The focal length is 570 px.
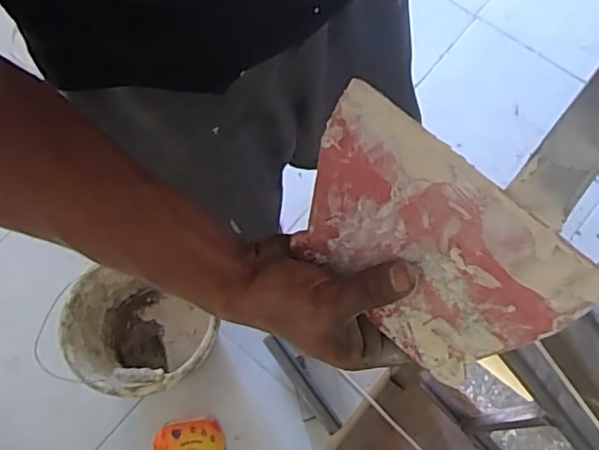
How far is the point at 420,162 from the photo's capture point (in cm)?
31.0

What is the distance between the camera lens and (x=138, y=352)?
1.215 m

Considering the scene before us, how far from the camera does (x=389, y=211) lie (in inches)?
13.05

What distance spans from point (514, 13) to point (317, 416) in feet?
3.553

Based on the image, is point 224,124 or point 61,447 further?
point 61,447

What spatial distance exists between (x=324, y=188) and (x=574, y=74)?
124.5 centimetres

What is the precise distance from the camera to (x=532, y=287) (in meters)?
0.299

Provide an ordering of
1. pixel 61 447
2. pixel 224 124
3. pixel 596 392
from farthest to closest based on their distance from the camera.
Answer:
pixel 61 447 > pixel 224 124 > pixel 596 392

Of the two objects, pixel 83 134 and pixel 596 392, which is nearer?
pixel 83 134

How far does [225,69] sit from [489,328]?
0.270 m

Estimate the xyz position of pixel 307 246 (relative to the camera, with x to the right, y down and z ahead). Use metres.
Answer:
(0.005, 0.014, 0.372)

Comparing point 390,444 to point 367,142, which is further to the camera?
point 390,444

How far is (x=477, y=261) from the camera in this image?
0.312 meters

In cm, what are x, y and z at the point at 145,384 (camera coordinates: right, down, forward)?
(-26.5, 27.6, 99.7)

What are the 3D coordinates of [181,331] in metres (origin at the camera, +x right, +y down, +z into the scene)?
(-0.248, 0.226, 1.218)

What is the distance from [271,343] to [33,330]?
538 mm

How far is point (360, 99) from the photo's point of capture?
316 millimetres

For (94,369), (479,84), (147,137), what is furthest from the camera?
(479,84)

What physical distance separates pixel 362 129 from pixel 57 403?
1.130 metres

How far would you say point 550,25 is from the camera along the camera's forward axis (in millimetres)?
1429

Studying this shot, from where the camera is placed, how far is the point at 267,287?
0.348 metres

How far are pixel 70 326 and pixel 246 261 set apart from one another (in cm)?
79.1

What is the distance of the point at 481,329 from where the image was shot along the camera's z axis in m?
0.325
